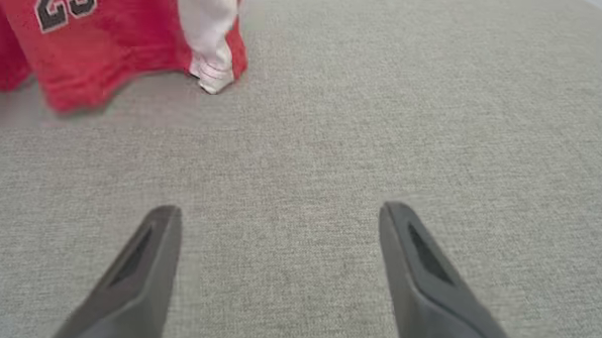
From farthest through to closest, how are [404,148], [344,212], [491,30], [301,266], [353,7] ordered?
[353,7]
[491,30]
[404,148]
[344,212]
[301,266]

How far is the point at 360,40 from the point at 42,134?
0.22 m

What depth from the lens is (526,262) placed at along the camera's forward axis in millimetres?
198

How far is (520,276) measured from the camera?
192 mm

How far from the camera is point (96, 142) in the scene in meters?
0.26

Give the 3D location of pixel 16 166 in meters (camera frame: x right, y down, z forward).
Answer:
(-0.141, -0.001, 0.242)

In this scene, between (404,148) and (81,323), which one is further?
(404,148)

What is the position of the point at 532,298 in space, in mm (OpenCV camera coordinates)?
(89, 49, 185)

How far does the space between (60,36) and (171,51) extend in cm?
6.3

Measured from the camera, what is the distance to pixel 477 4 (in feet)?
1.45

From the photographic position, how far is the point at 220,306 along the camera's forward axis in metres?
0.18

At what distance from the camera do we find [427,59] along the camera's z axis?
0.34 meters

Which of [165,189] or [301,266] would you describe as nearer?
[301,266]

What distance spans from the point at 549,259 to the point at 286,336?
112mm

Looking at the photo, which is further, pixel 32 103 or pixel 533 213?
pixel 32 103

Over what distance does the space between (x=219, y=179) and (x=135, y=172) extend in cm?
4.2

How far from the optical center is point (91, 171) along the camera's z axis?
9.44 inches

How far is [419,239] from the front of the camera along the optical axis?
0.326 ft

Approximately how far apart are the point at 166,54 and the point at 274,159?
0.352 feet

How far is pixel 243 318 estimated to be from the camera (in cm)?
18.0

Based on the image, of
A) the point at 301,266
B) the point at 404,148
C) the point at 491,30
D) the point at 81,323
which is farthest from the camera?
the point at 491,30

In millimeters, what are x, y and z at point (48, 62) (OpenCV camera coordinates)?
(-127, -54, 251)

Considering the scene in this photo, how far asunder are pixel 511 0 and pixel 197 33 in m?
0.32
